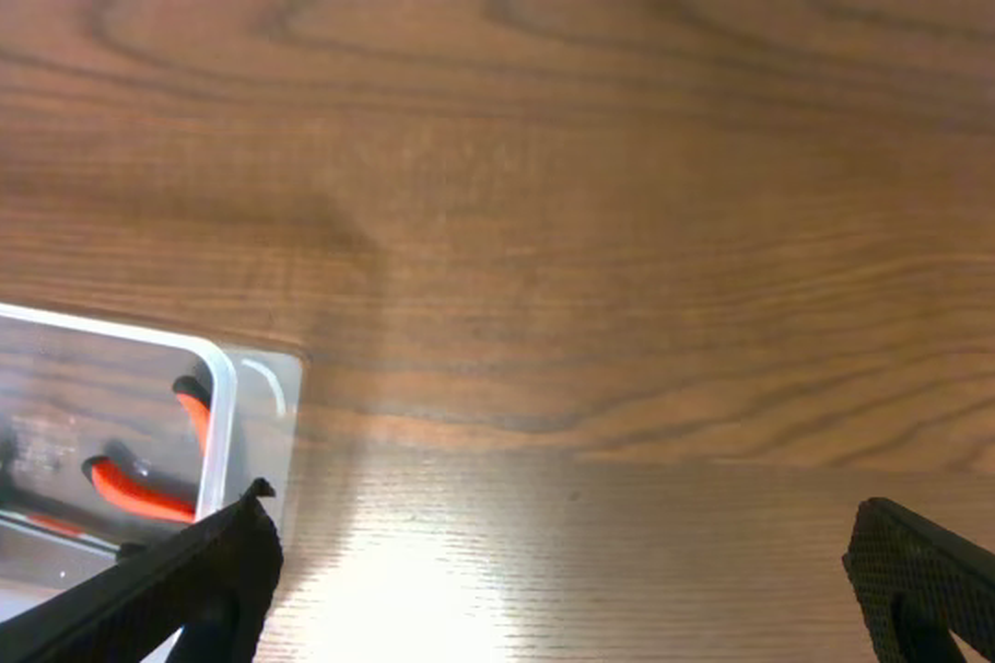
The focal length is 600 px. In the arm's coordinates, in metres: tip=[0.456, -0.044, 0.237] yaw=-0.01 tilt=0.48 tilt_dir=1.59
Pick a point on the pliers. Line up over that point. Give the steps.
Pliers: pixel (140, 500)
Going straight down, the gripper lands at: (567, 414)
Error right in the image ≈ -0.241 m
Error up in the image ≈ -0.048 m
Image right, in the arm's axes = (cos(yaw), sin(yaw)) = (cos(-0.01), sin(-0.01)) = (1.000, -0.010)
Image up, in the arm's axes = (-sin(yaw), cos(yaw)) = (0.010, 1.000)
Move = error right * image right + error up * image up = -0.241 * (1.000, -0.010) + (-0.048) * (0.010, 1.000) = (-0.241, -0.046) m
New position = tip + move = (0.456, -0.044) + (-0.241, -0.046) = (0.215, -0.090) m
Length of the move = sqrt((-0.241)^2 + (-0.046)^2) = 0.245 m
Lined up before the move (within 0.02 m)? 0.245 >= 0.02, so no
